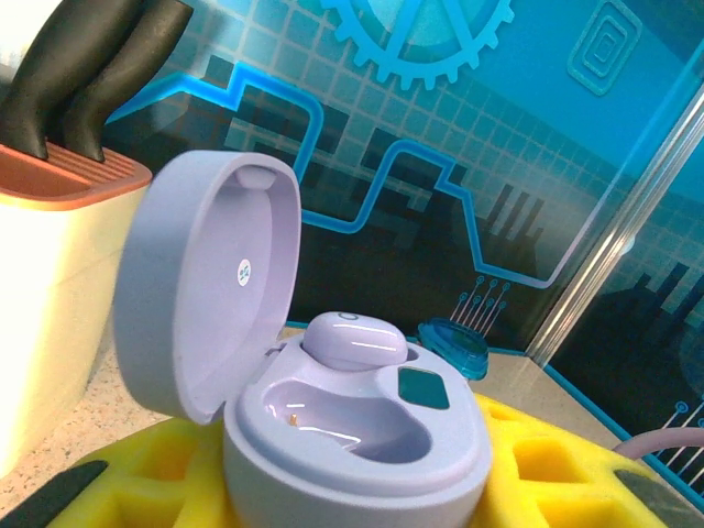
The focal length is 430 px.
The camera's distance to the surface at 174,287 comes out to 0.05 metres.
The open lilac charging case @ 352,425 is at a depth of 0.07 metres.
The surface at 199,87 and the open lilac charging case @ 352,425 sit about 0.47 metres from each other.
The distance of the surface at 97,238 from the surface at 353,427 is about 0.24 metres.
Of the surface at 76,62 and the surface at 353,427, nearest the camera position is the surface at 353,427.
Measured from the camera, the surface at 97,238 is 0.25 metres away.
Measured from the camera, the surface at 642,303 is 0.80 metres away.
